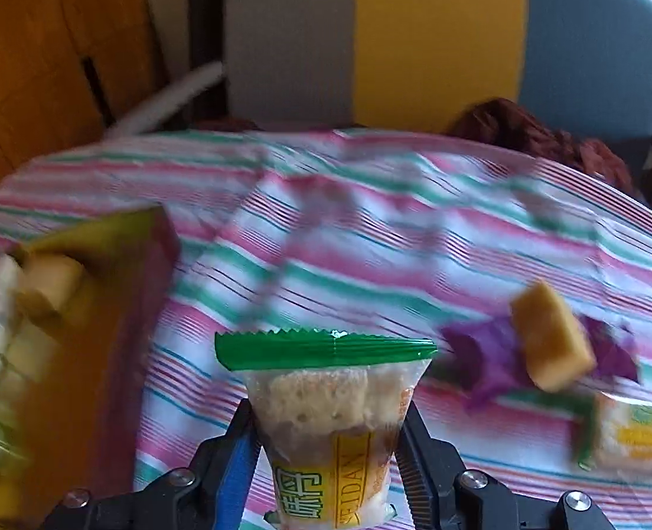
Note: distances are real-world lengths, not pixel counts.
How far does the point at (578, 84) sit from the point at (187, 248)? No need to be exact. Say it as you would aloud.

Eighty-two centimetres

does the camera sit more than 17 centimetres from the point at (345, 286)

Yes

i need the depth for the point at (214, 39)
No need to be exact. Say it as you would aloud.

Eighty-nine centimetres

Can you tell how far the point at (578, 84) is from the camera? No need to be exact. Say it as you would aloud.

Fifty-eight centimetres

the point at (310, 149) or the point at (187, 248) nearer to camera

The point at (187, 248)

What's the distance to the point at (407, 210) from the camera position? No need to be exact. Say it as you would aloud.

Thirty-three centimetres

Report the depth value at the point at (454, 282). No need to be exact. Say it as you would aloud.

Twenty-seven centimetres

Taking depth into account, what's the distance between the point at (454, 282) and the point at (214, 39)? No need to be exact. Say it as you would aloud.

One hundred two centimetres

